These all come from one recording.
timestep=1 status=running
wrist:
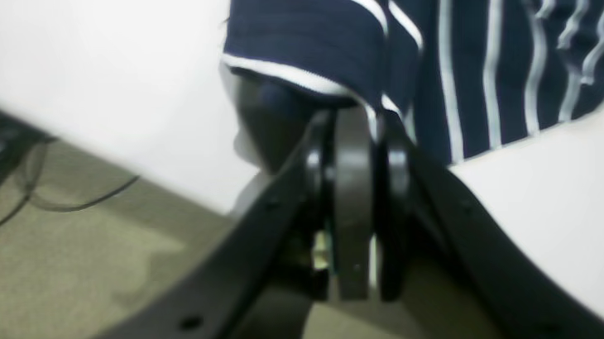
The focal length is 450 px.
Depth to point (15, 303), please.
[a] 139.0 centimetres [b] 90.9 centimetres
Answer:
[b] 90.9 centimetres
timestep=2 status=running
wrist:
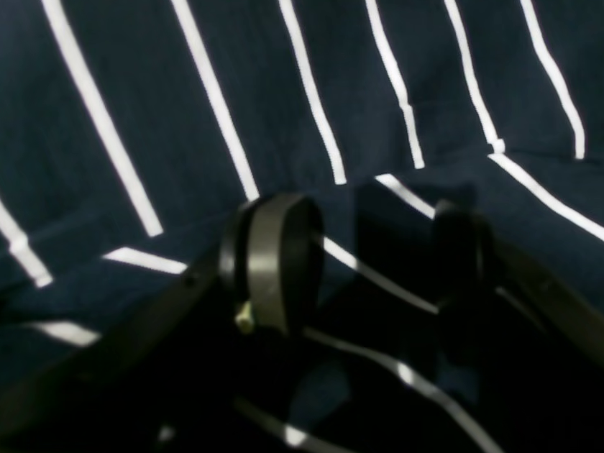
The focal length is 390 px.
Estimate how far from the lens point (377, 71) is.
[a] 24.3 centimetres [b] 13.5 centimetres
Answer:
[b] 13.5 centimetres
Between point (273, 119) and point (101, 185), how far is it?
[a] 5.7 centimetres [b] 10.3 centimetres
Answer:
[a] 5.7 centimetres
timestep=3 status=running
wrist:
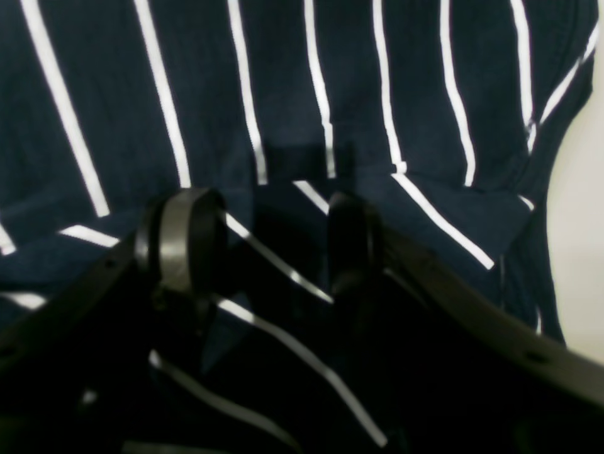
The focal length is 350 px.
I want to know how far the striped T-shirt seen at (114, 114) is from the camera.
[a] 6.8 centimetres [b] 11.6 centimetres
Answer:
[b] 11.6 centimetres
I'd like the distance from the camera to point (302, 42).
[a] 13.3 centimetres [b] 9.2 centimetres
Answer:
[a] 13.3 centimetres
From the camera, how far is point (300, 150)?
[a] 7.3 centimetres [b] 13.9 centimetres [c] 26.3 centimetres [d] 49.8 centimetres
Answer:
[b] 13.9 centimetres
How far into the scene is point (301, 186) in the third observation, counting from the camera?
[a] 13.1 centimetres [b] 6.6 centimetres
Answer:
[a] 13.1 centimetres
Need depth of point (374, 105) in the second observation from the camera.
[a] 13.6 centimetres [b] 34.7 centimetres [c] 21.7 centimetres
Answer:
[a] 13.6 centimetres
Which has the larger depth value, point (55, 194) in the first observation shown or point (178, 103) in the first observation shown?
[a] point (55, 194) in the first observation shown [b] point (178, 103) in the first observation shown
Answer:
[a] point (55, 194) in the first observation shown
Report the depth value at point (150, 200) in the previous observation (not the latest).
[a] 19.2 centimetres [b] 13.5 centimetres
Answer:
[b] 13.5 centimetres
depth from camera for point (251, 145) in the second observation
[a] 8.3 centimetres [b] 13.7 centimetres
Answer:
[b] 13.7 centimetres
